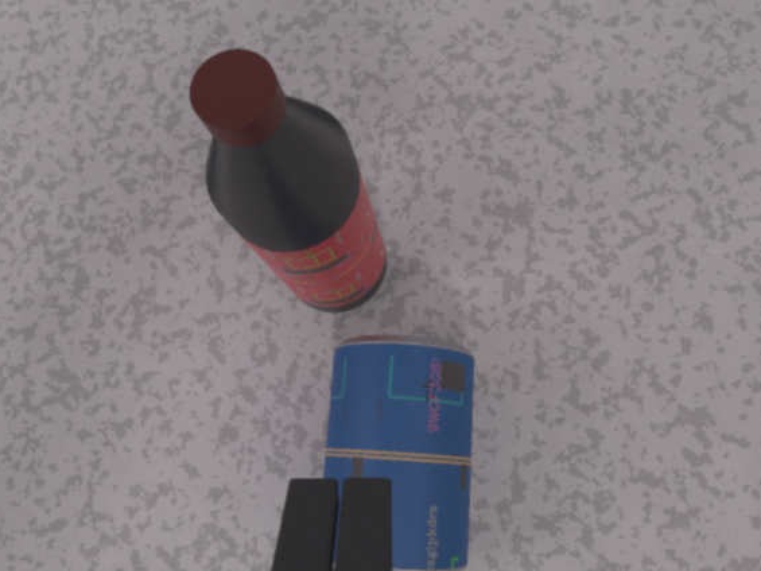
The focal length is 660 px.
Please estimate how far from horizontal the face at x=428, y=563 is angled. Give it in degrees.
32 degrees
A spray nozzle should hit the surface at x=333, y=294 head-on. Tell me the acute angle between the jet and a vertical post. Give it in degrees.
90 degrees
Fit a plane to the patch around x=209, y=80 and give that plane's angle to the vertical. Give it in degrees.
90 degrees
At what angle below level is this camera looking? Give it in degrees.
73 degrees
